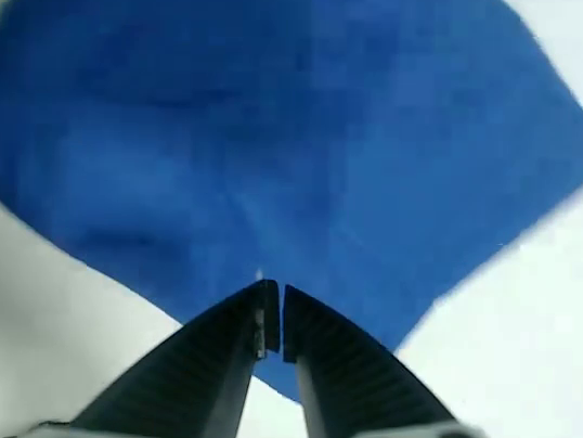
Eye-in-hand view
Operator: Any idea how far the surface at column 496, row 281 is from the surface at column 312, row 309? Use mm. Answer in JSON.
Robot: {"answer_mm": 103}
Operator: Identify whichever of the surface at column 312, row 309 and the surface at column 534, row 259 lies farther from the camera. Answer in JSON.
Robot: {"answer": "surface at column 534, row 259"}
Operator: What distance separates the surface at column 375, row 396 from the camera? Use mm. Answer in JSON.
Robot: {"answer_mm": 89}
Operator: In the actual world, the surface at column 534, row 259 is how far from the surface at column 355, row 182? Use mm. Answer in JSON.
Robot: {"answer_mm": 77}
Operator: How much distance separates the camera from the surface at column 59, row 337? Use mm. Answer in JSON.
Robot: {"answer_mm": 201}
Operator: What's the depth of the surface at column 496, row 281 in this frame? Use mm. Answer in JSON.
Robot: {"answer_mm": 191}
Operator: Tell me how far it is between the surface at column 495, row 50 and the surface at column 59, row 337. Use mm. Answer in JSON.
Robot: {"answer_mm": 196}
